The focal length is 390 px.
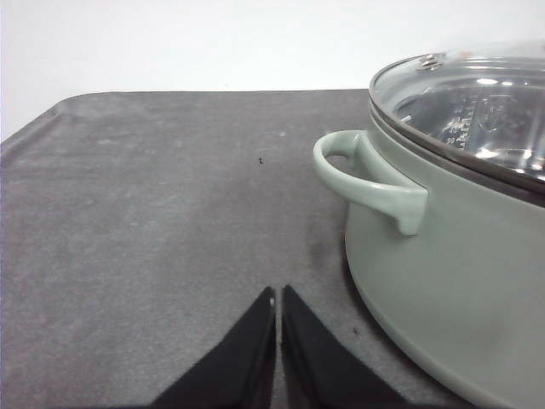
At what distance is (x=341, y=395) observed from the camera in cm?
7.0

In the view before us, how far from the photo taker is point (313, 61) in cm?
69.4

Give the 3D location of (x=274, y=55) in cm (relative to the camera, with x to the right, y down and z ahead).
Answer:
(-1.6, -26.2, 68.7)

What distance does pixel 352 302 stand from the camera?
0.927ft

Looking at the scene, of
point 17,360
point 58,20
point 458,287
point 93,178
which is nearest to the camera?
point 458,287

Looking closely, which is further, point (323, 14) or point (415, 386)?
point (323, 14)

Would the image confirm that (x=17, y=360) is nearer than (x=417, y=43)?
Yes

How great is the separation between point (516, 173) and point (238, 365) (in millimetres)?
119

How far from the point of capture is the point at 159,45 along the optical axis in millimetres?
675

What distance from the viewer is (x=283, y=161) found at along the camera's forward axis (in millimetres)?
478

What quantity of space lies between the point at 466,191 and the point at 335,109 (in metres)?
0.503

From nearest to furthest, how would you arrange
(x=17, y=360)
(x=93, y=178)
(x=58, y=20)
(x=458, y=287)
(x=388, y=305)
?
(x=458, y=287), (x=388, y=305), (x=17, y=360), (x=93, y=178), (x=58, y=20)

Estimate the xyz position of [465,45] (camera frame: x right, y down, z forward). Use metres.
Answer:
(0.319, -0.278, 0.683)

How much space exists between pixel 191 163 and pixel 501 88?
1.097 ft

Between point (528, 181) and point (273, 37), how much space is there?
610mm

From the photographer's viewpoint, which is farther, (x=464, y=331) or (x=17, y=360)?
(x=17, y=360)

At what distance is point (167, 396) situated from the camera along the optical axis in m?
0.071

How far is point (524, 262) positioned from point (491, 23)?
0.668 metres

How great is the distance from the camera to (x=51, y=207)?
393 millimetres

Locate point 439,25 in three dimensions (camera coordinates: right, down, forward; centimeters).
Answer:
(26.7, -30.4, 66.5)

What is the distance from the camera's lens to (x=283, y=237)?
1.143 feet

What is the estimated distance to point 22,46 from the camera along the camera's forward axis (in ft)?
2.197

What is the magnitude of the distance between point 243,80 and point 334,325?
0.552 metres
